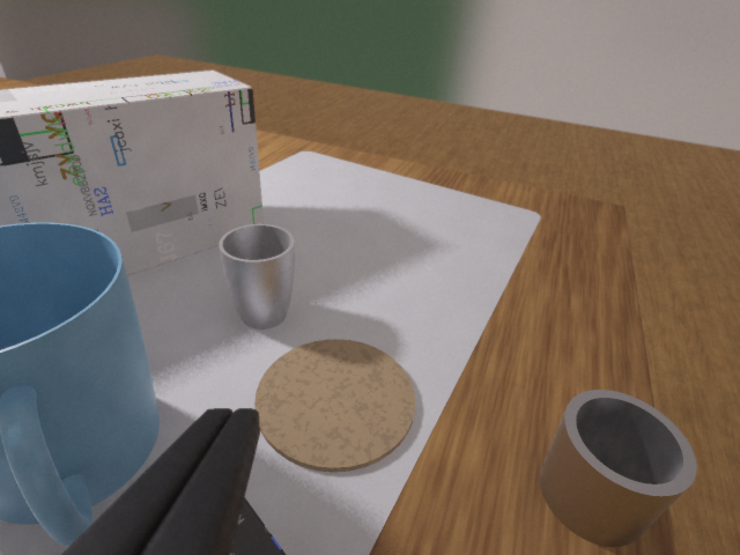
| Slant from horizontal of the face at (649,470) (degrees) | 88 |
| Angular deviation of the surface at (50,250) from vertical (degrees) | 1 |
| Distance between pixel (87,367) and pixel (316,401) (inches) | 4.8 |
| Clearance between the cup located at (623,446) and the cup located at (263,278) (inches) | 7.0 |
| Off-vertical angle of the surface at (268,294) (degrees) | 5 |
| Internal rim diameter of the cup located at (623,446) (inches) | 1.7 |
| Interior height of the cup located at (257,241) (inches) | 2.2 |
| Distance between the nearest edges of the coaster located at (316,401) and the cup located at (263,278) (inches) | 1.1 |
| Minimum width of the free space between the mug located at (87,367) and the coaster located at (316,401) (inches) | 2.0 |
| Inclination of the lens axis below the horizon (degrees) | 35 |
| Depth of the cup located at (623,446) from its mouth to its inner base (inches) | 1.8 |
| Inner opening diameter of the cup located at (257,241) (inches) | 1.7 |
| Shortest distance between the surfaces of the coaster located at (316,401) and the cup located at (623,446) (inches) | 2.8 |
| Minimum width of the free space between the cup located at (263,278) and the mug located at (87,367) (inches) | 2.5 |
